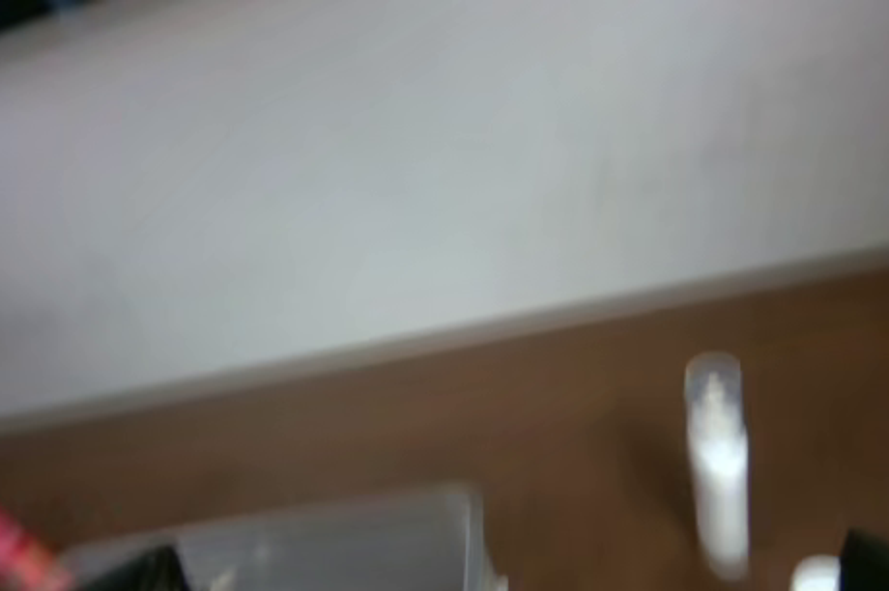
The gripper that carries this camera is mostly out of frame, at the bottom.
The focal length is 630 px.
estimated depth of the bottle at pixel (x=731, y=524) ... 380 millimetres
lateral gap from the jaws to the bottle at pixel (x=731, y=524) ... right: 147 millimetres
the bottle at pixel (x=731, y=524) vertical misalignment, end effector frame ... down: 186 millimetres
